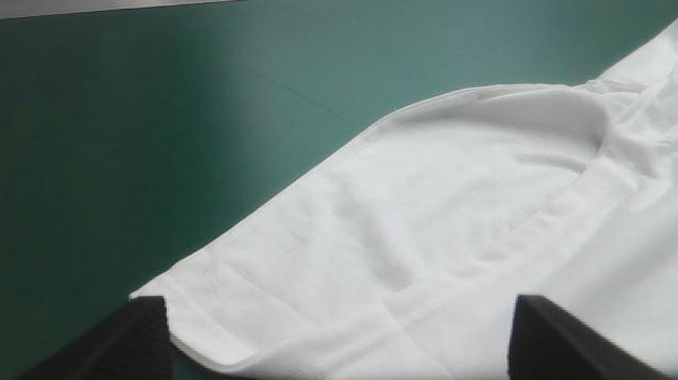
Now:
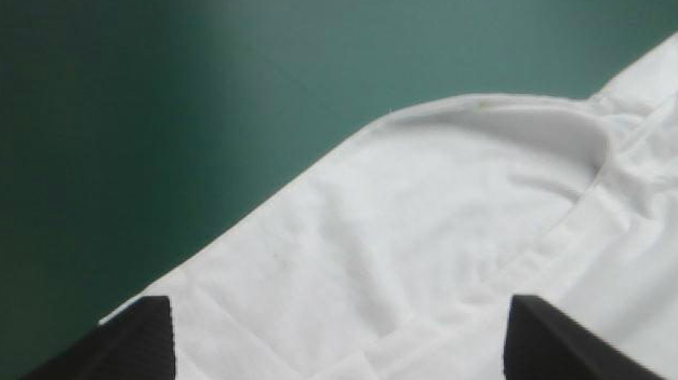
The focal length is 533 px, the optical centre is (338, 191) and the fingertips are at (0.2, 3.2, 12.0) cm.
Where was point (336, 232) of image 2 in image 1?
[351, 212]
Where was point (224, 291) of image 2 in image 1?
[247, 265]
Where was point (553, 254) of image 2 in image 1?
[563, 214]
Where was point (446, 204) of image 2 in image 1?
[455, 182]
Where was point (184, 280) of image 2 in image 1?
[208, 258]
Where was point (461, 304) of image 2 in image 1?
[477, 261]
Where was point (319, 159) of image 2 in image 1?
[331, 155]
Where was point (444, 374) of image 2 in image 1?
[465, 318]
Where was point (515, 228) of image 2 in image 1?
[524, 196]
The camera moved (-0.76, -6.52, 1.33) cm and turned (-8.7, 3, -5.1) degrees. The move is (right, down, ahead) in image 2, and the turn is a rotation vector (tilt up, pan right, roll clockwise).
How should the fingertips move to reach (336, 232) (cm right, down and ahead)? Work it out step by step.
Match in image 1: (351, 212)
Lens distortion: small
With the camera's turn undone = (351, 212) rotated by (8.7, -3, 5.1) degrees = (325, 131)
Disparity in y = 131 − 232 = -101 px
Pixels from centre = 131 − 191 = -60 px
Depth = (focal length × move down − pixels from centre × move ahead) ÷ disparity = (533 × (-6.52) − (-60) × 1.33) ÷ (-101) = (-3475.16 − (-79.8)) ÷ (-101) = -3395.36 ÷ (-101) = 33.6 cm
Right of the camera = (x − centre x) × depth ÷ focal length = (336 − 338) × 33.6 ÷ 533 = -0.1 cm
Down from the camera = (y − centre y) × depth ÷ focal length = (232 − 191) × 33.6 ÷ 533 = 2.6 cm
From the fingertips = (right, down, depth) − fingertips = (-0.1, 2.6, 33.6) − (0.2, 3.2, 12.0) = (-0.3, -0.6, 21.6) cm
Would closing now pinch that exact spot? no
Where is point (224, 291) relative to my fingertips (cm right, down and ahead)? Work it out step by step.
Match in image 1: (247, 265)
Lens distortion: small
With the camera's turn undone = (247, 265) rotated by (8.7, -3, 5.1) degrees = (216, 174)
Disparity in y = 174 − 291 = -117 px
Pixels from centre = 174 − 191 = -17 px
Depth = (focal length × move down − pixels from centre × move ahead) ÷ disparity = (533 × (-6.52) − (-17) × 1.33) ÷ (-117) = (-3475.16 − (-22.61)) ÷ (-117) = -3452.55 ÷ (-117) = 29.5 cm
Right of the camera = (x − centre x) × depth ÷ focal length = (224 − 338) × 29.5 ÷ 533 = -6.3 cm
Down from the camera = (y − centre y) × depth ÷ focal length = (291 − 191) × 29.5 ÷ 533 = 5.5 cm
From the fingertips = (right, down, depth) − fingertips = (-6.3, 5.5, 29.5) − (0.2, 3.2, 12.0) = (-6.5, 2.3, 17.5) cm
Would closing now pinch that exact spot? no
